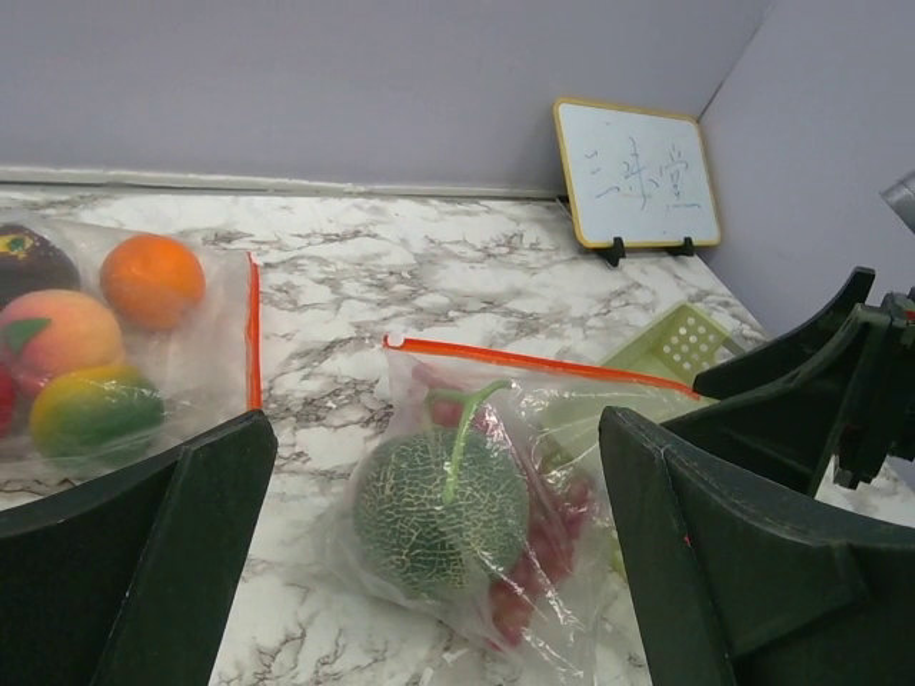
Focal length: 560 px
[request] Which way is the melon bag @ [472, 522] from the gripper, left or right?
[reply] right
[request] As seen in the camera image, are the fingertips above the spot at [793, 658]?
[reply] yes
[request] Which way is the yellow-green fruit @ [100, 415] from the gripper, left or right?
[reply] left
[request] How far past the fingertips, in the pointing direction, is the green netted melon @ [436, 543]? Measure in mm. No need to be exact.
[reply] 42 mm
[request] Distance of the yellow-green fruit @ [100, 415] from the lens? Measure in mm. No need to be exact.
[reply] 347 mm
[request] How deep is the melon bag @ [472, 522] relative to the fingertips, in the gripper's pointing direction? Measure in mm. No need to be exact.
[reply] 52 mm
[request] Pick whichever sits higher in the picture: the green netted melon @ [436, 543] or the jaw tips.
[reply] the jaw tips
